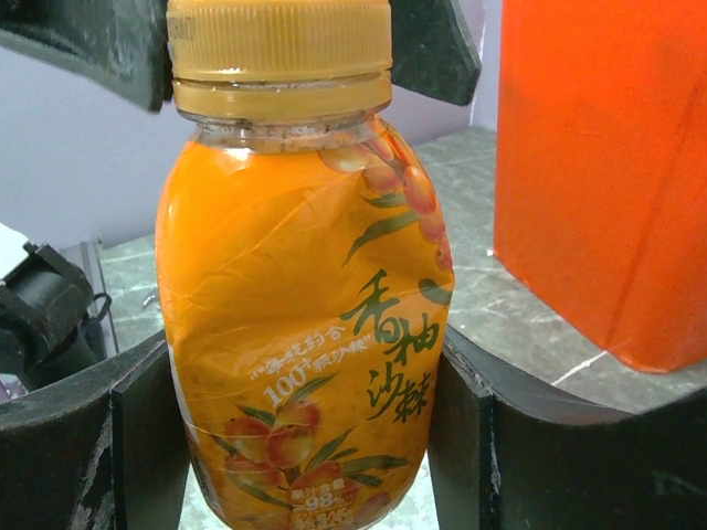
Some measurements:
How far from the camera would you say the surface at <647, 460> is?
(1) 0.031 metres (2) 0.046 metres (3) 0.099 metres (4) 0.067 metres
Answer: 2
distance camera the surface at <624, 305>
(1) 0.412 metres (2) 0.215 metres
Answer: 1
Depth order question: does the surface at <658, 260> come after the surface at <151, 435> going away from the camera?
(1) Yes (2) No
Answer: 1
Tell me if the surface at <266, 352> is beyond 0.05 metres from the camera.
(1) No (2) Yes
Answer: 2
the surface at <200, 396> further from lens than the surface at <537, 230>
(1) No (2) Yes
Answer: 1
